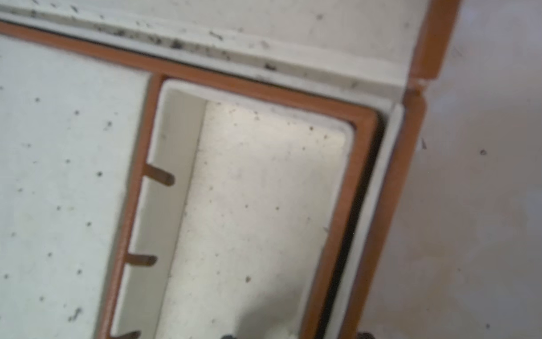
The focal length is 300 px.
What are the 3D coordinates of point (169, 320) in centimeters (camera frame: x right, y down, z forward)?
(-3.2, 4.5, 10.0)

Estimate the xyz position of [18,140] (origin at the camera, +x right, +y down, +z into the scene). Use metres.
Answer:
(-0.083, -0.009, 0.105)

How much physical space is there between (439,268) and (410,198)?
26mm

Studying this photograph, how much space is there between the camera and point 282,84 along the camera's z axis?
0.068m

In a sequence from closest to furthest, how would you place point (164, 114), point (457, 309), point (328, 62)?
point (328, 62) → point (164, 114) → point (457, 309)

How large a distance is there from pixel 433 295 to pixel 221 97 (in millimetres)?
102

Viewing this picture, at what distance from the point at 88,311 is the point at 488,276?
0.434 feet

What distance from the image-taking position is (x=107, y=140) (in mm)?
91

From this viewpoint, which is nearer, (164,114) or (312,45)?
(312,45)

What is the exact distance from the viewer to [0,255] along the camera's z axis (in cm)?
10.9

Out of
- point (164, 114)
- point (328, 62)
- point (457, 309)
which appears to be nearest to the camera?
point (328, 62)

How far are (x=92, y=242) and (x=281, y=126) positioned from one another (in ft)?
0.210

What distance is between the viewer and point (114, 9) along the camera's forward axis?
8.8cm

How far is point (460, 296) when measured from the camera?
0.106 meters

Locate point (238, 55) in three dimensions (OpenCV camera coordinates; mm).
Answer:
(-7, -25, 72)

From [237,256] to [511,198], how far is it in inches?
3.82

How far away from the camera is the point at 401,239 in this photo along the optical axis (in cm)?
11.4

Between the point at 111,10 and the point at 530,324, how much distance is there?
164 mm

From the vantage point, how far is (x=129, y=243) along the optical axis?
90 millimetres

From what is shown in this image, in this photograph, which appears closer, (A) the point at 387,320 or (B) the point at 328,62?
(B) the point at 328,62

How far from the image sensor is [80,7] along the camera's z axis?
9.3 centimetres

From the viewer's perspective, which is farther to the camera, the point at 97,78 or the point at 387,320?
the point at 387,320

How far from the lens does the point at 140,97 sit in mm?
85
